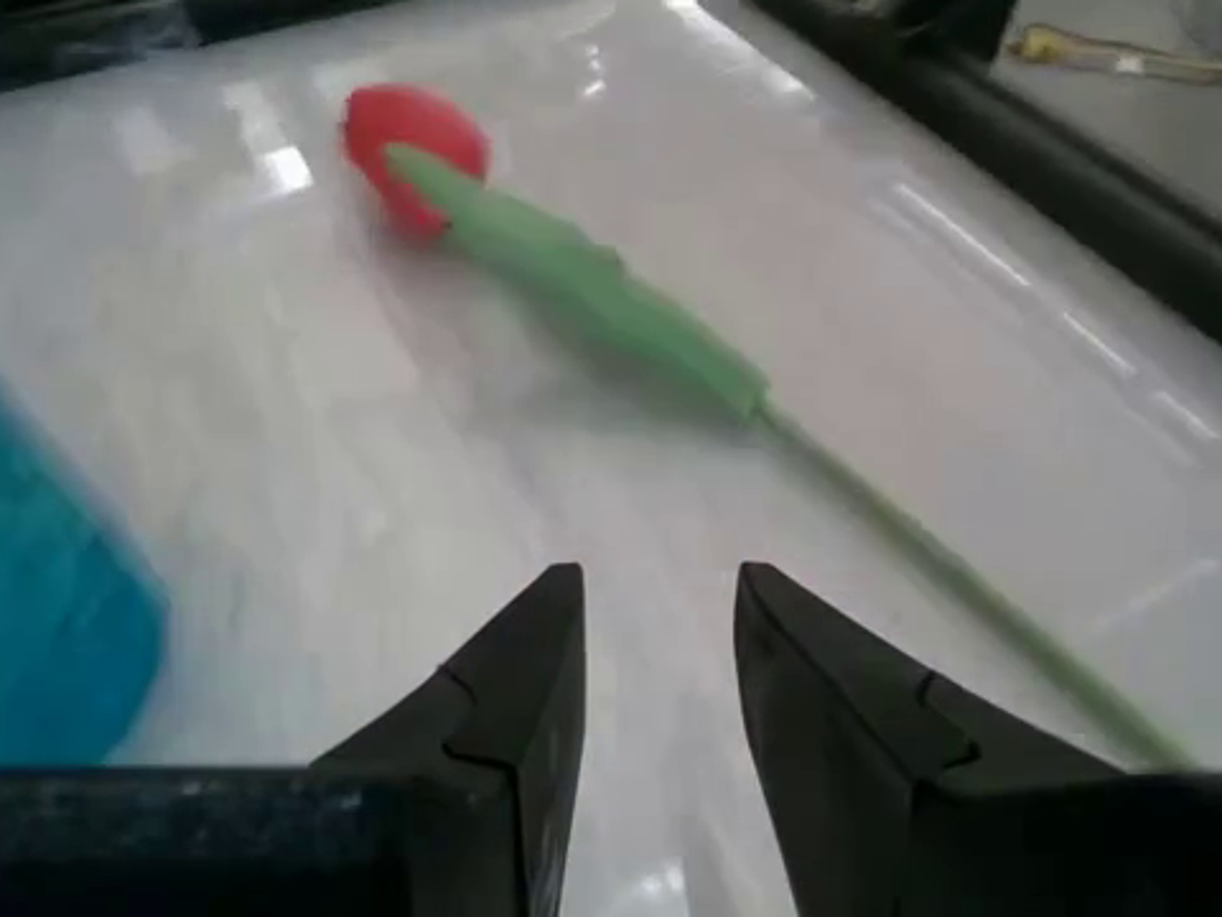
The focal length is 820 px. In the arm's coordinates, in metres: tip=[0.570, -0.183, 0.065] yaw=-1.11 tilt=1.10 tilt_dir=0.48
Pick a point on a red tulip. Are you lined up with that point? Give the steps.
Red tulip: pixel (416, 128)
Where the gripper would land if lowered straight down: (657, 773)
Error right in the picture ≈ -0.060 m
Error up in the picture ≈ 0.167 m
Picture right, in the arm's axes = (cos(yaw), sin(yaw)) = (cos(-1.11), sin(-1.11)) = (0.445, -0.896)
Picture up, in the arm's axes = (-sin(yaw), cos(yaw)) = (0.896, 0.445)
Move = error right · picture right + error up · picture up = -0.060 · (0.445, -0.896) + 0.167 · (0.896, 0.445) = (0.123, 0.128) m
Target = tip + move = (0.570, -0.183) + (0.123, 0.128) = (0.693, -0.055) m
Length of the move = √(0.123² + 0.128²) = 0.178 m
Lined up (within 0.02 m)? 0.178 ≥ 0.02, so no
